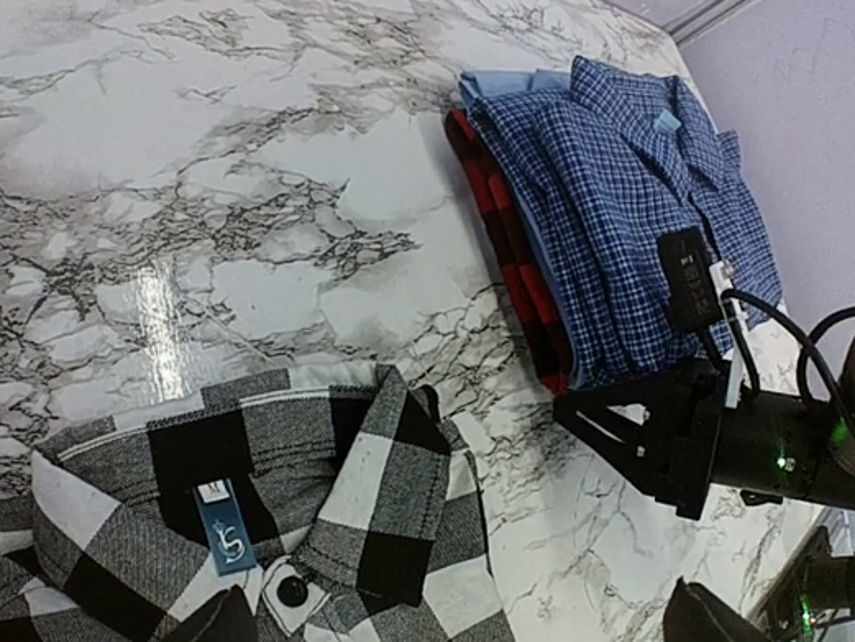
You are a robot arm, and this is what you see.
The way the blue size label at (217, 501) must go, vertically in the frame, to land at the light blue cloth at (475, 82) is up.
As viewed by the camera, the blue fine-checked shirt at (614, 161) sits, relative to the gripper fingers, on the right.
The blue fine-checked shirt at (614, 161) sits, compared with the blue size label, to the right in the photo.
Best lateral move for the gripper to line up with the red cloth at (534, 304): right.
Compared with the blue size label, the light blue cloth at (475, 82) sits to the right in the photo.
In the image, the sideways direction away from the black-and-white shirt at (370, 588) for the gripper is right.
